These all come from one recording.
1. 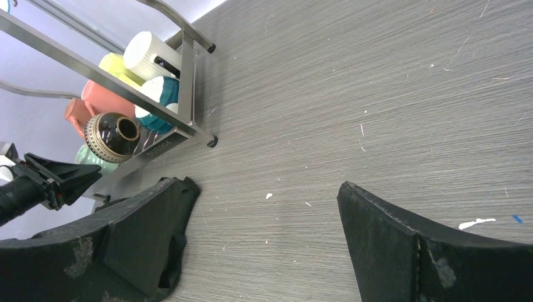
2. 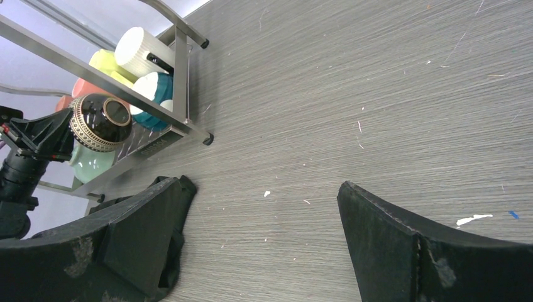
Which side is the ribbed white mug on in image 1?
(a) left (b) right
(a)

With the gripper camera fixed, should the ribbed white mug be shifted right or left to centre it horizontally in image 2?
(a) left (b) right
(b)

